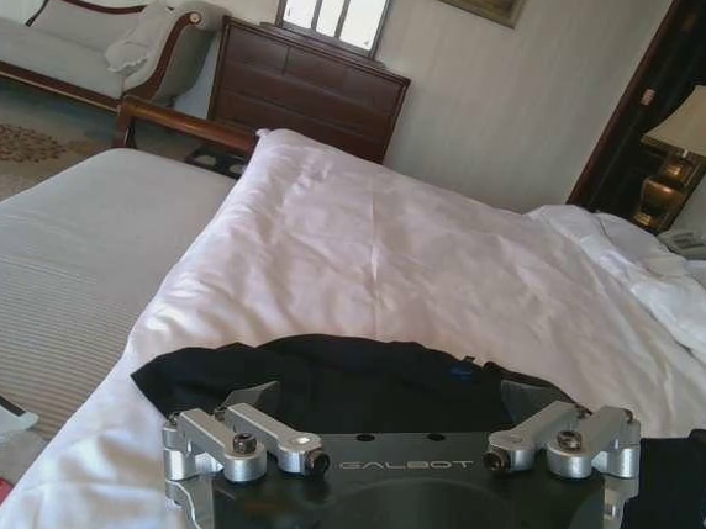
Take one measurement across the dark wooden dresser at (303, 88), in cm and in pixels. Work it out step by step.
True size ≈ 113.1 cm
Edge pixels: (218, 66), (397, 112)
Size in pixels = √((397 − 218)² + (112 − 66)²) = 185 px
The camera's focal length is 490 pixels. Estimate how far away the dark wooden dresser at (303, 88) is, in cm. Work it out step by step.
Depth = focal length × true size / size in pixels = 490 × 113.1 / 185 = 299.6 cm
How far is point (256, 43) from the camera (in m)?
2.877
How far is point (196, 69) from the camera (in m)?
3.208
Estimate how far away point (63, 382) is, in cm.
67.2
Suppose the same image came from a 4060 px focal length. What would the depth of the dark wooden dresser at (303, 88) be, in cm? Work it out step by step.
Depth = focal length × true size / size in pixels = 4060 × 113.1 / 185 = 2482.1 cm
